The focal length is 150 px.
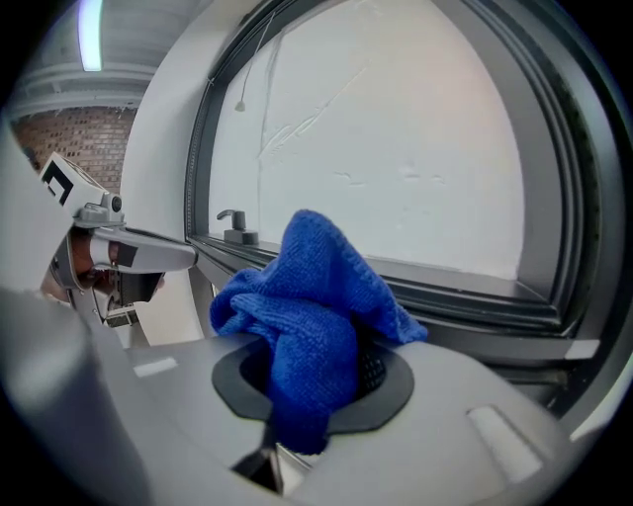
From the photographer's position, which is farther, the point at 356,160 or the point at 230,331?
the point at 356,160

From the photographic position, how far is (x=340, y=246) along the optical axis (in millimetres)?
80

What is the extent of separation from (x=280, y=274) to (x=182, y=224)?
0.712 m

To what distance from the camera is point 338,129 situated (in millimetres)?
168

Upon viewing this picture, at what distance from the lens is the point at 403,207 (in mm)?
140

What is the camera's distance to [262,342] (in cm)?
7.1

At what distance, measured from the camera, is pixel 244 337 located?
0.231 ft

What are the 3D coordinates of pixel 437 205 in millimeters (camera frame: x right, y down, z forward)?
(116, -44, 119)

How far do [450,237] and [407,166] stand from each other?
8.4 cm

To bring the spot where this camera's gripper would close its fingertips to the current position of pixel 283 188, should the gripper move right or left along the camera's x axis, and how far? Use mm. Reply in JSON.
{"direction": "left", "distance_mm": 52}

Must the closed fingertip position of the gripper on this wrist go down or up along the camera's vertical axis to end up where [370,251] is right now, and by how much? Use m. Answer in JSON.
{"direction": "up", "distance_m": 0.051}

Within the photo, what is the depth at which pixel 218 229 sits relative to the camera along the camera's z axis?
46.0 cm

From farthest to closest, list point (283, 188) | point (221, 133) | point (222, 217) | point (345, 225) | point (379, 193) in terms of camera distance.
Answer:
1. point (221, 133)
2. point (222, 217)
3. point (283, 188)
4. point (345, 225)
5. point (379, 193)

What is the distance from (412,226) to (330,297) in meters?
0.117

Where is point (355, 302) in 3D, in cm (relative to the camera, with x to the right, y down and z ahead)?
(2.1, 3.0, 7.9)

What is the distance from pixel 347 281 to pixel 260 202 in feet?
0.880

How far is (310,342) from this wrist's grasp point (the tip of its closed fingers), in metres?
0.042

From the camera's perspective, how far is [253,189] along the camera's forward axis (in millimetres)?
297

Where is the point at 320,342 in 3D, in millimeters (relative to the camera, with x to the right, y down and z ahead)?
(2, 45, 66)

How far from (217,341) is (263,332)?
2.5cm

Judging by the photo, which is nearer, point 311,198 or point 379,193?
point 379,193

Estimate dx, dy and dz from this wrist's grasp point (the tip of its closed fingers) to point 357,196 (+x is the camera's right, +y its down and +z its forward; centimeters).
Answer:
(5.4, -11.7, 6.2)

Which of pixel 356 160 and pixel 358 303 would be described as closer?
pixel 358 303

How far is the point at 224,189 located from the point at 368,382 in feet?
1.762

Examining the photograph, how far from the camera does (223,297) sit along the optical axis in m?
0.085

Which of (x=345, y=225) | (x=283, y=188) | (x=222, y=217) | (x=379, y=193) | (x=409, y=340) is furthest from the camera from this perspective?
(x=222, y=217)

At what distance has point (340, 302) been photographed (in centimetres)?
8.1
